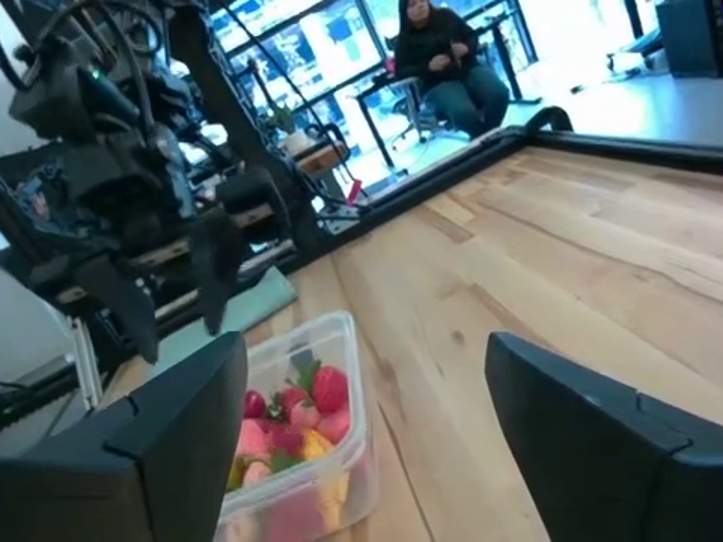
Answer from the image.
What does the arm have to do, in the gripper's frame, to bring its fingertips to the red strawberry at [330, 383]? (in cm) Move the gripper 1.3 centimeters to the left, 14.9 centimeters down and 21.3 centimeters forward.
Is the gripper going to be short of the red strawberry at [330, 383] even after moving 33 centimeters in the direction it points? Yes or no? No
